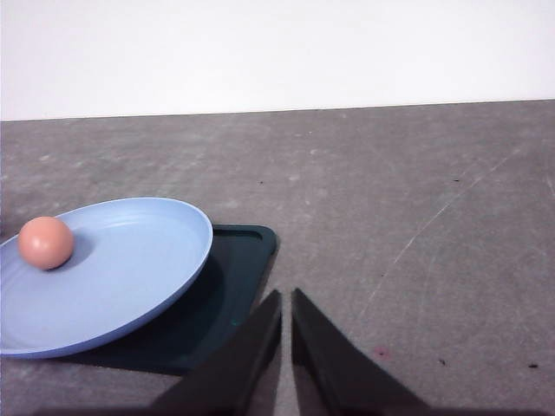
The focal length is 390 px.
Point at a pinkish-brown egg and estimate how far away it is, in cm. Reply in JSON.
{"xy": [47, 243], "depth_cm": 32.9}
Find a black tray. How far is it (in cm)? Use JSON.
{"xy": [230, 294], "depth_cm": 30.8}
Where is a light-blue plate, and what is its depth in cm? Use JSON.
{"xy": [131, 269], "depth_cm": 34.0}
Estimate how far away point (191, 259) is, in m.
0.34
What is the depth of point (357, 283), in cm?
31.3
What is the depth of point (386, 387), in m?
0.07
